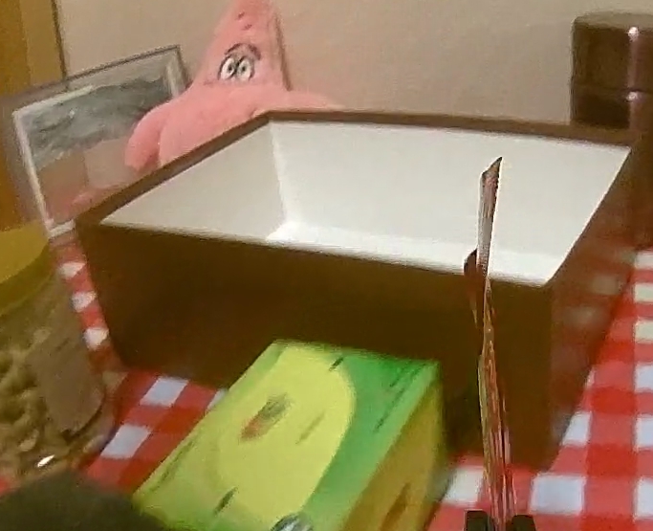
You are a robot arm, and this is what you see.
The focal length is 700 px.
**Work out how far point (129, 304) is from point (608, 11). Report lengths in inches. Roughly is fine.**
19 inches

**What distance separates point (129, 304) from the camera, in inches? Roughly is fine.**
20 inches

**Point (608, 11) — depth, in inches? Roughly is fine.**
24 inches

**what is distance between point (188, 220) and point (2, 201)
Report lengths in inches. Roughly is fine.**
14 inches

